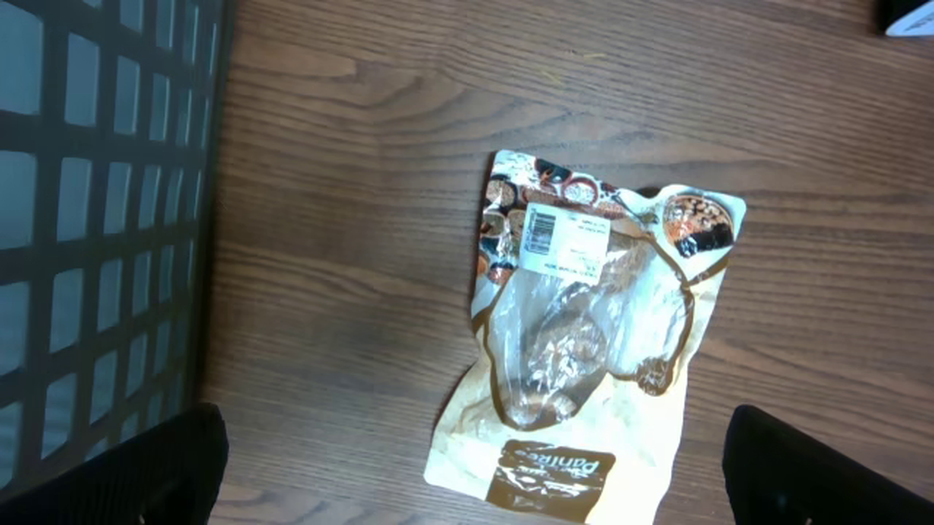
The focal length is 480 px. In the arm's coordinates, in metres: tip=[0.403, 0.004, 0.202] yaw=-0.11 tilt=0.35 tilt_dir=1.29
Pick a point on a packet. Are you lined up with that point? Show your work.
Packet: pixel (601, 263)
Going straight down, the gripper lands at: (448, 280)
Offset right in the picture ≈ 0.089 m
Offset up in the picture ≈ 0.016 m
Picture right, in the arm's axes = (cos(yaw), sin(yaw)) = (cos(-0.11), sin(-0.11)) = (0.994, -0.110)
Picture up, in the arm's axes = (-sin(yaw), cos(yaw)) = (0.110, 0.994)
Move = offset right × picture right + offset up × picture up = 0.089 × (0.994, -0.110) + 0.016 × (0.110, 0.994) = (0.090, 0.006) m
Target = tip + move = (0.403, 0.004) + (0.090, 0.006) = (0.493, 0.010) m
Distance to move = √(0.090² + 0.006²) = 0.090 m
Lined up (within 0.02 m)? 0.090 ≥ 0.02, so no
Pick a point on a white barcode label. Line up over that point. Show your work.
White barcode label: pixel (565, 235)
Going straight down, the gripper lands at: (448, 280)
Offset right in the picture ≈ 0.067 m
Offset up in the picture ≈ 0.032 m
Picture right, in the arm's axes = (cos(yaw), sin(yaw)) = (cos(-0.11), sin(-0.11)) = (0.994, -0.110)
Picture up, in the arm's axes = (-sin(yaw), cos(yaw)) = (0.110, 0.994)
Move = offset right × picture right + offset up × picture up = 0.067 × (0.994, -0.110) + 0.032 × (0.110, 0.994) = (0.070, 0.024) m
Target = tip + move = (0.403, 0.004) + (0.070, 0.024) = (0.473, 0.028) m
Distance to move = √(0.070² + 0.024²) = 0.074 m
Lined up to begin with (within 0.02 m)? 0.074 ≥ 0.02, so no
